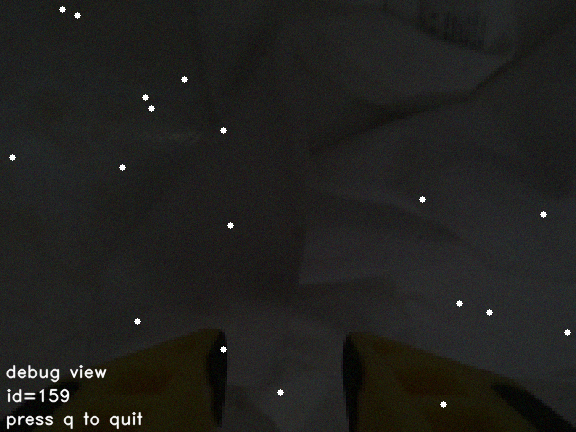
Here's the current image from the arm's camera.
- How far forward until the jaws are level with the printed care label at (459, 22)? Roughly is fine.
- 10 centimetres
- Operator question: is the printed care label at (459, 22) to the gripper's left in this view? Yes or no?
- No
